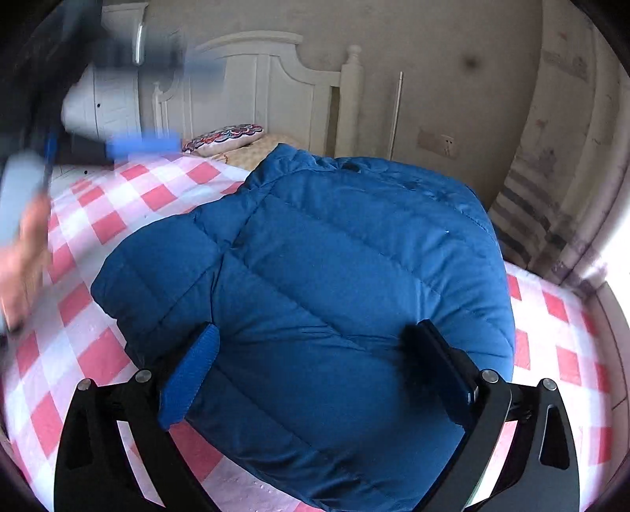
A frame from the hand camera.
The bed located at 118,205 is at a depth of 29.4 centimeters.
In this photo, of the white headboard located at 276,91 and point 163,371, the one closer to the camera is point 163,371.
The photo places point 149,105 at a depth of 117.8 centimeters.
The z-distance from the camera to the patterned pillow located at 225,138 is 79.6 centimeters.
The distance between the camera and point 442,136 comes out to 74.7 centimeters.
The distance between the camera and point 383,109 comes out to 78.4 centimeters.
